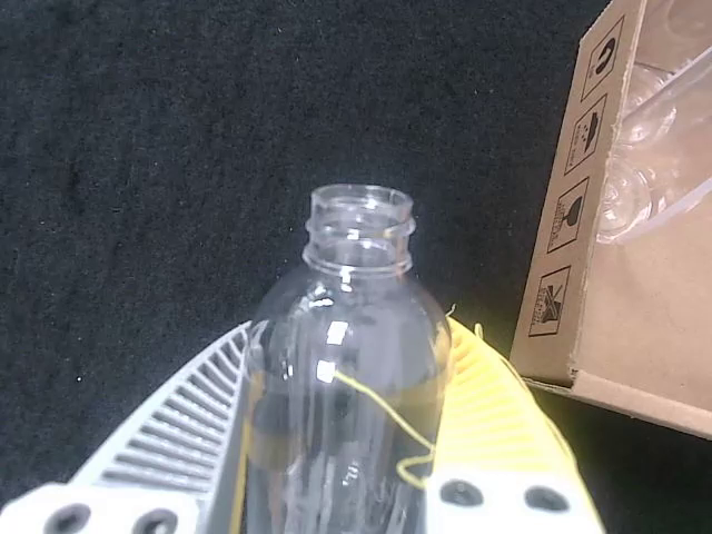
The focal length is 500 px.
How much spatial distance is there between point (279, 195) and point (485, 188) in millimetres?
82

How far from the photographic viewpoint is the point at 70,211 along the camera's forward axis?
19.0 centimetres

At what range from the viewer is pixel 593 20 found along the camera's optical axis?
22.0 cm

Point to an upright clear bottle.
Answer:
(354,335)

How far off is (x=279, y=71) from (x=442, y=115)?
0.069 meters

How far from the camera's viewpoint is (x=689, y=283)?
0.202 meters

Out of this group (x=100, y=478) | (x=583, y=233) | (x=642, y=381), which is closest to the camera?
(x=100, y=478)

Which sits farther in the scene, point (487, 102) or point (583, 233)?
point (487, 102)

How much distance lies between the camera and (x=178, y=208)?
193 millimetres

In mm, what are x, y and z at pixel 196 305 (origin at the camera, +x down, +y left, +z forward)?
(17, 54, 187)

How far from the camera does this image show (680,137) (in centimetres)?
21.1

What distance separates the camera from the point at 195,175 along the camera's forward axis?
7.73 inches

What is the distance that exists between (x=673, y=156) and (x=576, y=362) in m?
0.123

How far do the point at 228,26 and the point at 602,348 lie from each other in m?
0.196

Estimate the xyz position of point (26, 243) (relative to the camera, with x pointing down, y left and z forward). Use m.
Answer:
(-0.006, 0.116, 0.187)

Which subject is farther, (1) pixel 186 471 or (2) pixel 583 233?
(2) pixel 583 233

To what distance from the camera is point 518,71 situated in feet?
0.700

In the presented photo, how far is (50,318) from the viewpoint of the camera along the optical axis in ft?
0.600
